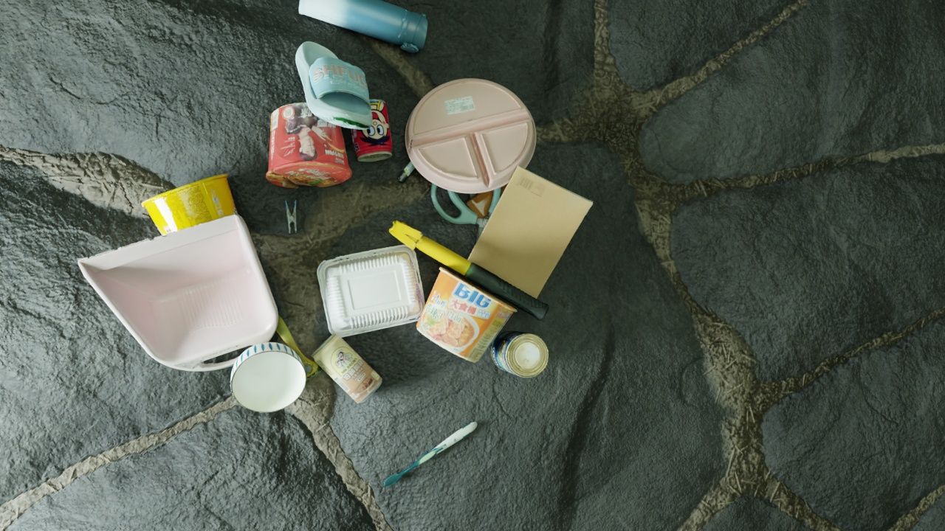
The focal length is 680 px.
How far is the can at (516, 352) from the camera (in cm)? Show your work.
Opposite edges: (491, 354), (549, 354)
True size parallel to the image plane ≈ 10.0 cm
Apparent size = 549 - 491 = 58 px
Depth = focal length * true size / apparent size = 680 * 10.0 / 58 = 117.2 cm
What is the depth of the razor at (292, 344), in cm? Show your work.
Opposite edges: (277, 322), (316, 373)
True size parallel to the image plane ≈ 10.8 cm
Apparent size = sqrt((316 - 277)^2 + (373 - 322)^2) = 64 px
Depth = focal length * true size / apparent size = 680 * 10.8 / 64 = 114.8 cm
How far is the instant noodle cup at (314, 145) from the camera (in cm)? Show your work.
Opposite edges: (266, 173), (352, 173)
True size parallel to the image plane ≈ 14.1 cm
Apparent size = 352 - 266 = 86 px
Depth = focal length * true size / apparent size = 680 * 14.1 / 86 = 111.5 cm
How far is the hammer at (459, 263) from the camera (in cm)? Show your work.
Opposite edges: (390, 226), (545, 314)
True size parallel to the image plane ≈ 29.9 cm
Apparent size = sqrt((545 - 390)^2 + (314 - 226)^2) = 178 px
Depth = focal length * true size / apparent size = 680 * 29.9 / 178 = 114.2 cm
